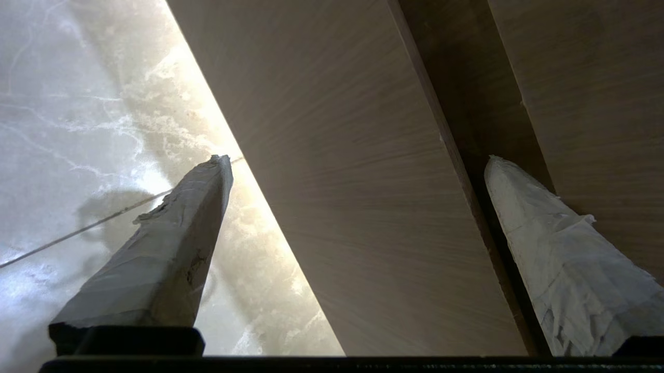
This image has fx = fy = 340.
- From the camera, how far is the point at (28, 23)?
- The camera is 46.0 cm from the point at (28, 23).
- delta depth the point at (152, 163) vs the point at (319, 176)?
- The point at (152, 163) is 28.7 cm farther back.
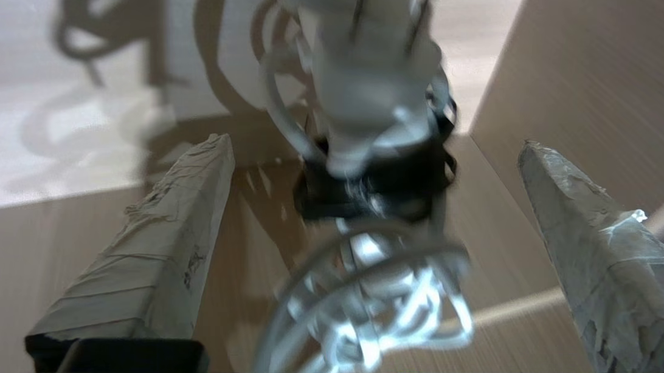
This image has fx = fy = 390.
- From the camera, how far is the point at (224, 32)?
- The camera is 45.3 cm from the point at (224, 32).
